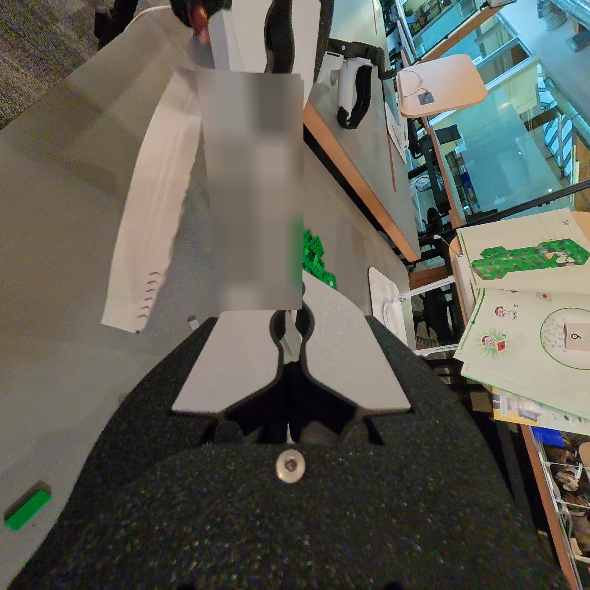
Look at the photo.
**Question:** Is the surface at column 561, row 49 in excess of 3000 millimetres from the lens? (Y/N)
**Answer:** Y.

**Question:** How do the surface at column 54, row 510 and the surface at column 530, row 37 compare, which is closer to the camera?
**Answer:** The surface at column 54, row 510.

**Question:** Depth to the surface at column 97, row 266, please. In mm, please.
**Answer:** Approximately 184 millimetres.

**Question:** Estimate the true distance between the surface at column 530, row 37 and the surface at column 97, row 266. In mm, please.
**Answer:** Approximately 8060 millimetres.

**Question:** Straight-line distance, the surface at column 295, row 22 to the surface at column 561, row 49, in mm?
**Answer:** Approximately 7415 millimetres.

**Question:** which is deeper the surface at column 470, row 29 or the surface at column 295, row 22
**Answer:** The surface at column 470, row 29.

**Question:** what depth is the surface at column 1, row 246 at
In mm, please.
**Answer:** Approximately 151 millimetres.

